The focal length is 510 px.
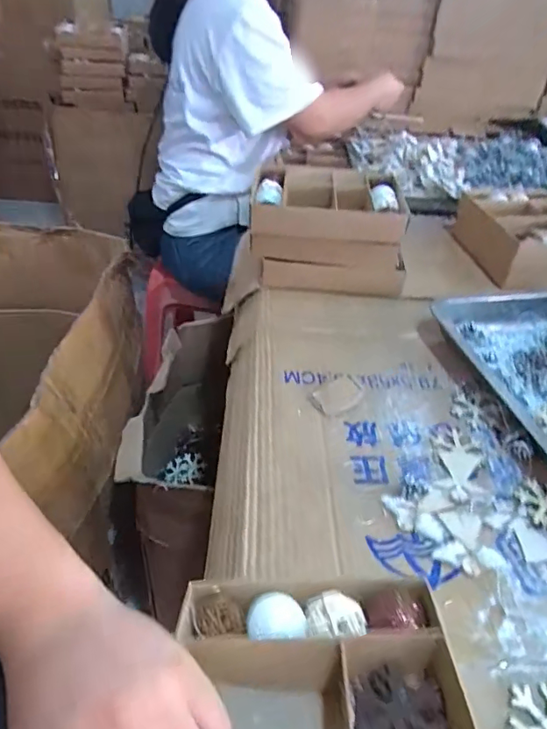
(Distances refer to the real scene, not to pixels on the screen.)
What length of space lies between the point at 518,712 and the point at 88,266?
97.4 cm

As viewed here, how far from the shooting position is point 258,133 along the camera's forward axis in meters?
1.020

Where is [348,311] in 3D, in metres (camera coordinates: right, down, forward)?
(0.104, -0.074, 0.709)

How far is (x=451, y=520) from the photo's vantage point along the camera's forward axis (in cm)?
45.0

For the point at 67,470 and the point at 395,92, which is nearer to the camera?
the point at 67,470

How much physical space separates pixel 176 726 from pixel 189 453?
0.785 meters

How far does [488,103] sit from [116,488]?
1359mm

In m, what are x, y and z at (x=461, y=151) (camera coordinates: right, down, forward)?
(0.399, -0.452, 1.079)

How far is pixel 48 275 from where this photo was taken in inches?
40.67

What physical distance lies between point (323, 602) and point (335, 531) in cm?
11.0

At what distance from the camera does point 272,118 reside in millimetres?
970

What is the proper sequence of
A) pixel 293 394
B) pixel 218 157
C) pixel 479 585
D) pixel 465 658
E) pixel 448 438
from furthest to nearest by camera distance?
pixel 218 157 → pixel 293 394 → pixel 448 438 → pixel 479 585 → pixel 465 658

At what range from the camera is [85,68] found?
1.694 meters

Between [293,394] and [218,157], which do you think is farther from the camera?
[218,157]

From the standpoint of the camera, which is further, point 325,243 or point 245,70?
point 245,70

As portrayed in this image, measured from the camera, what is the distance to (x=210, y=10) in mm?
866

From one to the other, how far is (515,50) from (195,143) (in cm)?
91.3

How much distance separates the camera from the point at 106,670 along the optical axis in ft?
0.772

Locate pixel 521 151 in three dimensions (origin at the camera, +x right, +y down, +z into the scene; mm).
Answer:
(506, -436, 1039)

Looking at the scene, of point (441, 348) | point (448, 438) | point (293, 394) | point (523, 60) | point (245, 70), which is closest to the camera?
point (448, 438)

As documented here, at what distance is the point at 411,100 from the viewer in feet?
4.556

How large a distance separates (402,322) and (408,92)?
0.983 metres

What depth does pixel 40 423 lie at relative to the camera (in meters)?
0.621
